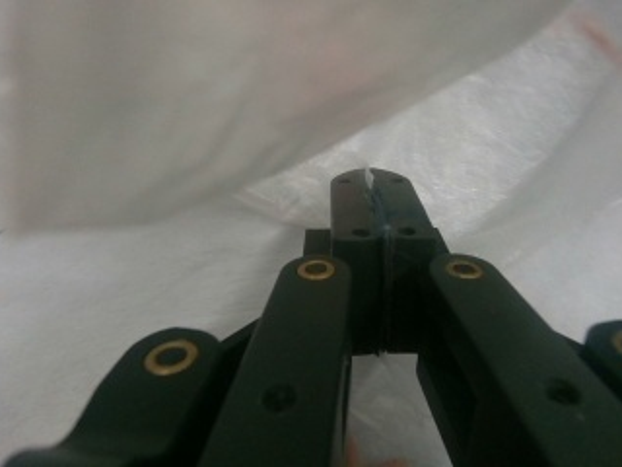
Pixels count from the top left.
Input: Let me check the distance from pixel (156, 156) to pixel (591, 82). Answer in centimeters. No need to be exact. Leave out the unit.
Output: 15
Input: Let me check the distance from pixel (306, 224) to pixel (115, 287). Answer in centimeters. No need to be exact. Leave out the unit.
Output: 5
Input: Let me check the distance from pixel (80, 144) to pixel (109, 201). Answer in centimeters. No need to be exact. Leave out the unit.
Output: 2
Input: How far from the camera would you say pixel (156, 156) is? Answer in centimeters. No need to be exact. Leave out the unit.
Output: 12
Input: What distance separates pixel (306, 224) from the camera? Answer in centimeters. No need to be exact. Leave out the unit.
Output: 11
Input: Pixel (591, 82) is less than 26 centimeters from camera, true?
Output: yes
